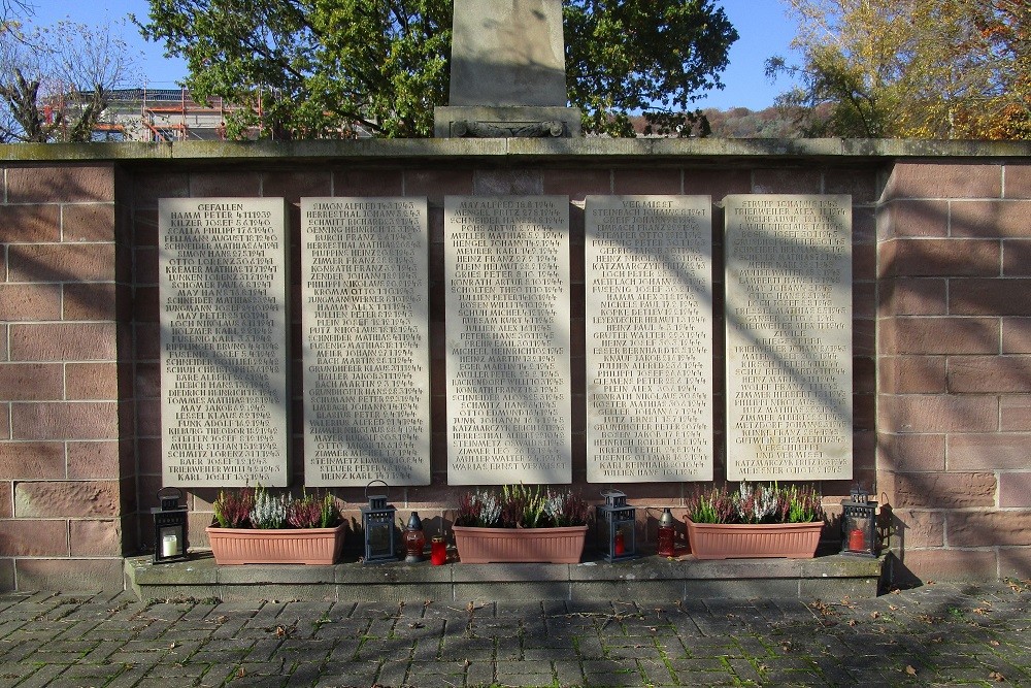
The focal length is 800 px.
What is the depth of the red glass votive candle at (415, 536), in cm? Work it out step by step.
Edge pixels: (412, 511), (417, 562)
Real span ≈ 30.4 cm
Span in pixels = √((417 − 412)² + (562 − 511)²) = 51 px
Distance from the camera = focal length × real span ÷ span in pixels = 800 × 30.4 ÷ 51 = 476.9 cm
